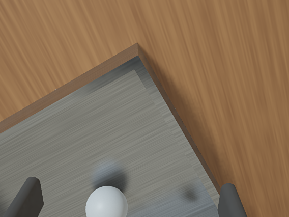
### Is the tray at [100, 152] at less than 0.18 m from the camera? (yes/no)
No.

### Going by depth from the camera, is the ball at [106, 206] the nearer one relative to pixel [149, 202]? (yes/no)
Yes.

### Distance of pixel [43, 156] from the lens?
About 0.263 m.

### Report the depth value at pixel [131, 119].
About 0.250 m.

